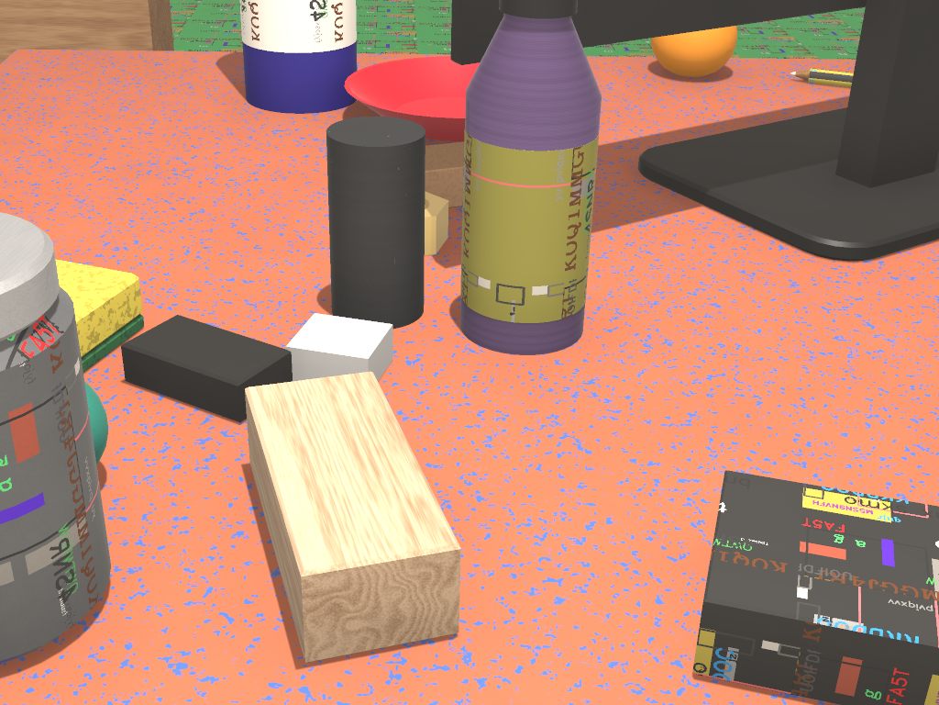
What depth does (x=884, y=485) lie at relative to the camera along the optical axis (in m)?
0.421

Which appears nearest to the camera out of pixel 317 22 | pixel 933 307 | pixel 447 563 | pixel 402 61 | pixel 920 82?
pixel 447 563

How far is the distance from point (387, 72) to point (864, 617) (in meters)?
0.581

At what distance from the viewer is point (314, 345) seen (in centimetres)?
46.6

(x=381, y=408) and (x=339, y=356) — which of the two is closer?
(x=381, y=408)

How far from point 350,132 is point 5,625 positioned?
0.817 ft

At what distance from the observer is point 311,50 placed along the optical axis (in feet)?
2.525

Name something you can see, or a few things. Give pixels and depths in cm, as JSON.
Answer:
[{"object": "cylinder", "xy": [377, 218], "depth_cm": 49.1}]

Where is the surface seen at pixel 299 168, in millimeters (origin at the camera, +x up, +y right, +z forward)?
(107, -99, 694)

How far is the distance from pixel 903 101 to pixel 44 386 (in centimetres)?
50.5

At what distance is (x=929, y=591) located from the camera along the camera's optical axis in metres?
0.327

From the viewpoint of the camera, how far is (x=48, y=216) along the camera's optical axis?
0.620m

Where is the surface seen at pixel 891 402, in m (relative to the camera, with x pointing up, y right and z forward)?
(-0.020, 0.167, 0.472)

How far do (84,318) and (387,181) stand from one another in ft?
0.430

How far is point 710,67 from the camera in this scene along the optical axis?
2.862 ft

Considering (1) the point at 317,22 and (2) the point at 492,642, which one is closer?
(2) the point at 492,642

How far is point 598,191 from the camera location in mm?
674

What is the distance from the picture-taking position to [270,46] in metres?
0.769
